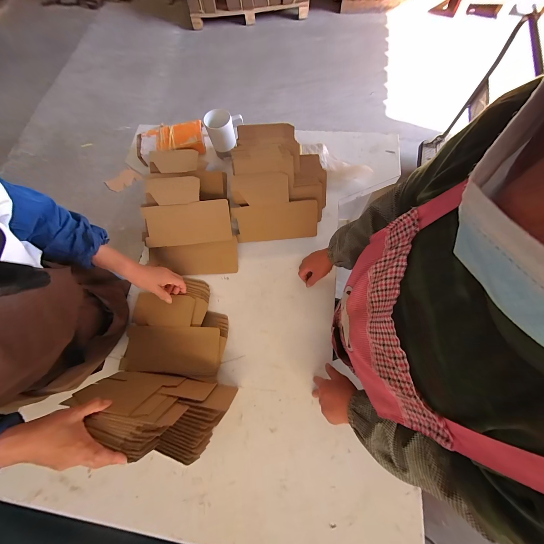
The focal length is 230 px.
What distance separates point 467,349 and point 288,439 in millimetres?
495

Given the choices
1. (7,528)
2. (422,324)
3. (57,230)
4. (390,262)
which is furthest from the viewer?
(7,528)

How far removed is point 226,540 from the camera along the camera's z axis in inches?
19.50

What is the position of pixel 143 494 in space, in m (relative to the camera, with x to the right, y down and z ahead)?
(-0.296, 0.512, 0.530)

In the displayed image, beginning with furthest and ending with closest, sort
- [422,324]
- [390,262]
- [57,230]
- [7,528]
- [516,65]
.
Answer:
[516,65]
[7,528]
[57,230]
[390,262]
[422,324]

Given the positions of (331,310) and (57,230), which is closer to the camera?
(57,230)

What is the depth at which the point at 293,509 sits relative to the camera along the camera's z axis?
19.67 inches

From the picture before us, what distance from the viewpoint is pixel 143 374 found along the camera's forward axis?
565 mm

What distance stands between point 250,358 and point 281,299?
0.184 meters

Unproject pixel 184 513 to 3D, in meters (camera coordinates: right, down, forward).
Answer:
(-0.194, 0.535, 0.510)

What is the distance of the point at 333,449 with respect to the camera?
0.525 meters

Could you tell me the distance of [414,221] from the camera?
272mm

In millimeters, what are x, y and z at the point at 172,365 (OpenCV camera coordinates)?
(-254, 236, 586)

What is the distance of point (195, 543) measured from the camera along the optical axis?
1.624ft

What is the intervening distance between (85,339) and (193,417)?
30.1 centimetres

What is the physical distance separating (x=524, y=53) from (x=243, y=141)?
4.727 feet

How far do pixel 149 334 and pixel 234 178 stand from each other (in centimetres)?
48.3

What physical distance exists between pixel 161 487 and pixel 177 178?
2.547ft

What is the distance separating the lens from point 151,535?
0.498 metres

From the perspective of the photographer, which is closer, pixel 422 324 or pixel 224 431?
pixel 422 324

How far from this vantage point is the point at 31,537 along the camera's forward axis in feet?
1.655

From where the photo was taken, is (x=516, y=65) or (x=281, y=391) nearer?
(x=281, y=391)

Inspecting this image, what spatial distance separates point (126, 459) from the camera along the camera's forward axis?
0.383 meters
